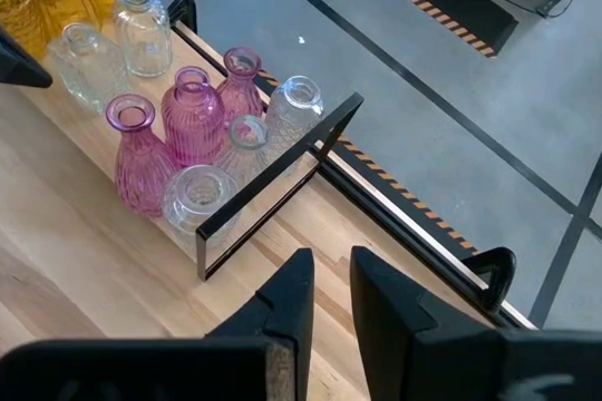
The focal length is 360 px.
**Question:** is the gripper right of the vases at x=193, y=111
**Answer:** Yes.

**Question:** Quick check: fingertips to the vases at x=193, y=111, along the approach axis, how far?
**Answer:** 24.6 cm.

